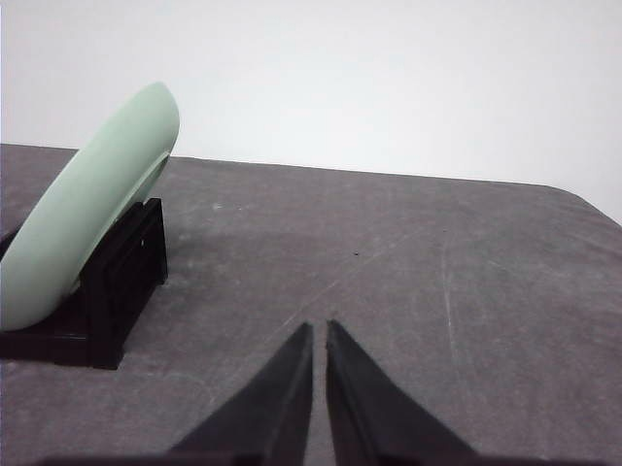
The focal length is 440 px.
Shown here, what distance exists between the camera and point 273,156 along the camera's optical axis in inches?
28.62

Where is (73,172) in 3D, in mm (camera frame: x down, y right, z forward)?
(-30, -125, 224)

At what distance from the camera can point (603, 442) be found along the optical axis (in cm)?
27.7

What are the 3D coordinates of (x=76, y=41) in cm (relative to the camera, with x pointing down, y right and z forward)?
(-28.2, -35.9, 65.1)

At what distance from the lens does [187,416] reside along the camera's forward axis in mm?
270

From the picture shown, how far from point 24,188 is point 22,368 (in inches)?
13.67

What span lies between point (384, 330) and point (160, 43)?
21.48 inches

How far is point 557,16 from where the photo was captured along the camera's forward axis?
63.4 centimetres

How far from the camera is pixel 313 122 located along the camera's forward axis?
703 mm

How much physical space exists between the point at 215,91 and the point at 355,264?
1.288 feet

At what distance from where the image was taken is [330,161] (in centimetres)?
73.0

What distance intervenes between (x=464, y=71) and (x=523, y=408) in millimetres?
525

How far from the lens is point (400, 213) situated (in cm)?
58.7

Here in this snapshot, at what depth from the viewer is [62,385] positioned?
28.4cm

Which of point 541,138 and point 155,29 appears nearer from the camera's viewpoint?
point 155,29

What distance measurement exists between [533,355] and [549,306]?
0.279ft

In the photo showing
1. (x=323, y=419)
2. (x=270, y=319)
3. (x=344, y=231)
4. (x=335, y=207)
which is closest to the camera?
(x=323, y=419)

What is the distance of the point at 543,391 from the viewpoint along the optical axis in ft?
1.027

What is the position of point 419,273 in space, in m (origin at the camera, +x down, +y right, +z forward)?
(0.042, 0.102, 0.448)

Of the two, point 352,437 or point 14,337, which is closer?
point 352,437

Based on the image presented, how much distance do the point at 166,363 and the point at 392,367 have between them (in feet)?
0.528

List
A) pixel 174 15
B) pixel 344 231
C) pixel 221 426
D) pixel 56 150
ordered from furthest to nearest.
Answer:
pixel 56 150 > pixel 174 15 > pixel 344 231 > pixel 221 426

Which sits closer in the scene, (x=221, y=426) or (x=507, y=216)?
(x=221, y=426)
